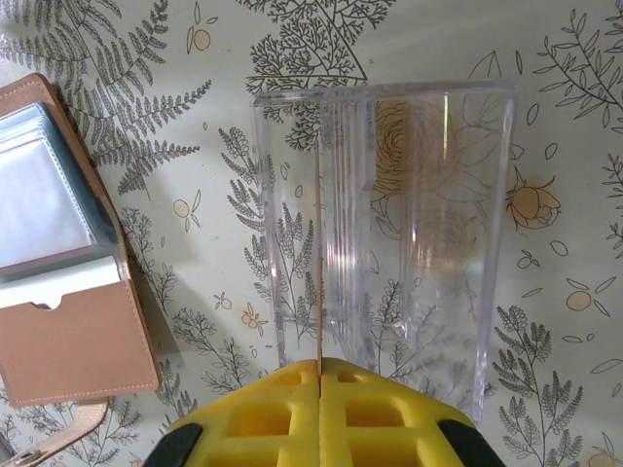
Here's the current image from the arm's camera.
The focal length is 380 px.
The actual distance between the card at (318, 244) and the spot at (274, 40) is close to 3.3 in.
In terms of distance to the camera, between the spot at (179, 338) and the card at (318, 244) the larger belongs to the spot at (179, 338).
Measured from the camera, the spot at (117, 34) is 6.2 in away.
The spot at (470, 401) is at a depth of 7.2 in.
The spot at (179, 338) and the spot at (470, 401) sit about 6.0 in from each other.
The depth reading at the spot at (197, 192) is 6.9 in.
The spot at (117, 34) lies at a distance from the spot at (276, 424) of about 6.5 in.
